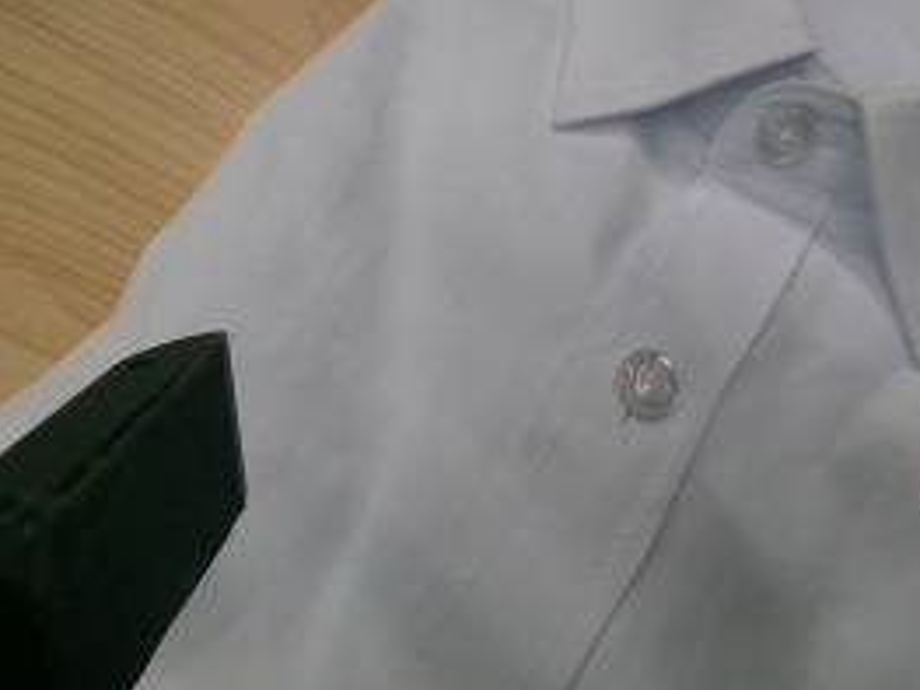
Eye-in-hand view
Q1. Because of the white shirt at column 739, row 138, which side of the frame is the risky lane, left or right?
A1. right

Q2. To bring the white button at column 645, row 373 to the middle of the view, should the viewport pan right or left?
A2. right

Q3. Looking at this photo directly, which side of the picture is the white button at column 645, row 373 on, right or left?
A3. right

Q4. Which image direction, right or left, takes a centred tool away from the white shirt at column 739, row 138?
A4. left

